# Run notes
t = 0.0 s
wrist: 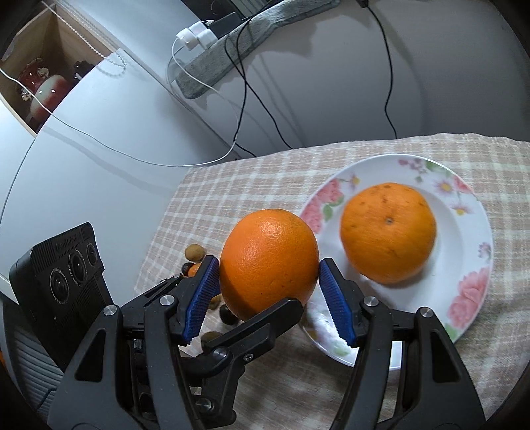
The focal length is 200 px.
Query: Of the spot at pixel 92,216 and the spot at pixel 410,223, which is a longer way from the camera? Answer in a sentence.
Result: For the spot at pixel 92,216 versus the spot at pixel 410,223, the deeper object is the spot at pixel 92,216.
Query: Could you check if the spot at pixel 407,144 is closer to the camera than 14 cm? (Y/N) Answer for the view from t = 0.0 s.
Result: N
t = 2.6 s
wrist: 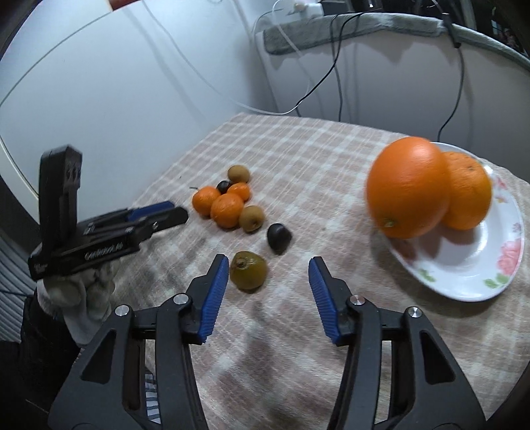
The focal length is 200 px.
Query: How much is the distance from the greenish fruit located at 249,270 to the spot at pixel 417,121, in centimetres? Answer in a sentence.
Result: The spot at pixel 417,121 lies at a distance from the greenish fruit located at 249,270 of about 44.8 cm.
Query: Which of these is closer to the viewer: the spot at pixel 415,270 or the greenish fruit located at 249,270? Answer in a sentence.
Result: Of the greenish fruit located at 249,270 and the spot at pixel 415,270, the one nearer the lens is the spot at pixel 415,270.
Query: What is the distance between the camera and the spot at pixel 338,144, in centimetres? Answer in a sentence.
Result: The distance between the camera and the spot at pixel 338,144 comes out to 26.7 cm.
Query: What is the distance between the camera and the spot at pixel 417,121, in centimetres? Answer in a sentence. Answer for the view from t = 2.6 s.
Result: From the look of it, the spot at pixel 417,121 is 32.2 cm from the camera.
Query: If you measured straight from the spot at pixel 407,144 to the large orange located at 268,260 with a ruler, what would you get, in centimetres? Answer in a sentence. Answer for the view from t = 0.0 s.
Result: Between the spot at pixel 407,144 and the large orange located at 268,260, the distance is 21.2 cm.
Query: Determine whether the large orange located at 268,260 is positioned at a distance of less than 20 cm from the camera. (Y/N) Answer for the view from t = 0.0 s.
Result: Y
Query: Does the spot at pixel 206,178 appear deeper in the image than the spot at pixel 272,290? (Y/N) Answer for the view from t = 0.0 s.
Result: Y
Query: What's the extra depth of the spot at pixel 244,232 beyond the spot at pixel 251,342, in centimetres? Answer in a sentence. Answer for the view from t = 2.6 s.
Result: The distance from the camera to the spot at pixel 244,232 exceeds that to the spot at pixel 251,342 by 7.9 cm.
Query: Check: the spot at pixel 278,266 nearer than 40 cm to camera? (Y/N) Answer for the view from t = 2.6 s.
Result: Y
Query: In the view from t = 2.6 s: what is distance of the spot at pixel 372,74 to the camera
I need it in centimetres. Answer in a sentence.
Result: The spot at pixel 372,74 appears at a camera distance of 31.8 cm.
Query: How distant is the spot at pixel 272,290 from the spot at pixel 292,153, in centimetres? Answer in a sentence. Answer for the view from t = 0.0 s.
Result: The segment joining the spot at pixel 292,153 and the spot at pixel 272,290 has a length of 23.5 cm.
